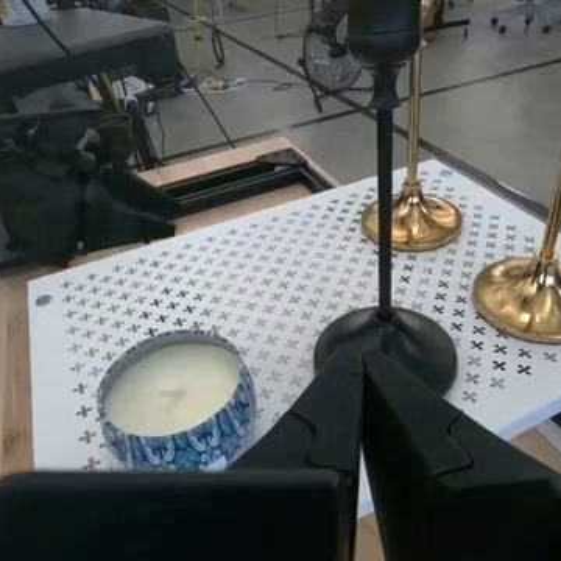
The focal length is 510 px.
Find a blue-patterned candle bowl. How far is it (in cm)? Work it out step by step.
Pixel: (203, 446)
Edge pixels: (97, 401), (254, 401)
Apparent span = 254 - 97 = 157 px
Physical span: about 6.1 cm
Depth = focal length * physical span / apparent span = 510 * 6.1 / 157 = 19.8 cm
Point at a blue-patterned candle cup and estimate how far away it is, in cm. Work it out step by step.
Pixel: (178, 390)
Edge pixels: (97, 401), (254, 401)
Apparent span = 254 - 97 = 157 px
Physical span: about 6.1 cm
Depth = focal length * physical span / apparent span = 510 * 6.1 / 157 = 19.8 cm
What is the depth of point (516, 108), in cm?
298.6
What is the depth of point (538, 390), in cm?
22.8
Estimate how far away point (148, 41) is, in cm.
100.9
